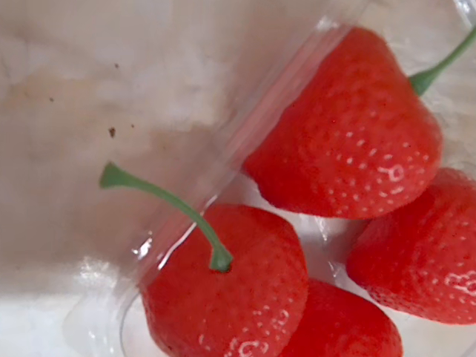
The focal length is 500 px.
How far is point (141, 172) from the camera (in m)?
0.122
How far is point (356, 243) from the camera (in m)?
0.144
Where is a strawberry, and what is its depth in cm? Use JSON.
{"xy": [223, 305], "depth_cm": 11.5}
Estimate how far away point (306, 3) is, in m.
0.118
